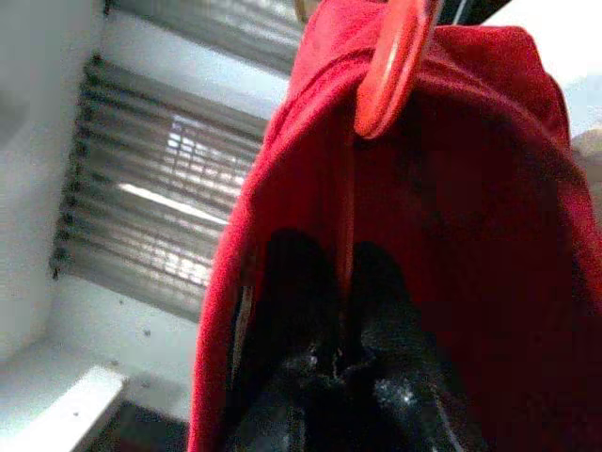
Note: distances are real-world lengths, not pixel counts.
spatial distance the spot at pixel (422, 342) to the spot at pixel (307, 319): 1.9 centimetres
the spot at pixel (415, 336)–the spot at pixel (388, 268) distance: 1.6 centimetres
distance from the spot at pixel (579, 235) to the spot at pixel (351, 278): 4.6 centimetres
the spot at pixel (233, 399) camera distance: 5.9 centimetres
